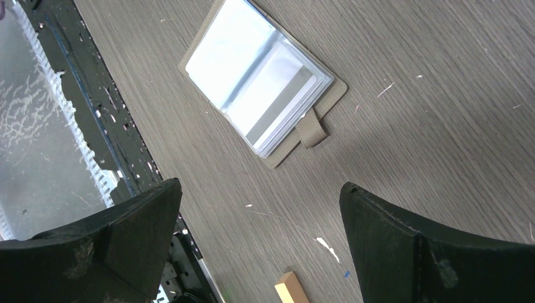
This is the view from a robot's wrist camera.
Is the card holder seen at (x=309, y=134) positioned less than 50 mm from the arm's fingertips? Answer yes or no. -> No.
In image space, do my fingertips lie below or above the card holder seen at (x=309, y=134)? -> Below.
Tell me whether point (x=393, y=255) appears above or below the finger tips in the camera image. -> Below.
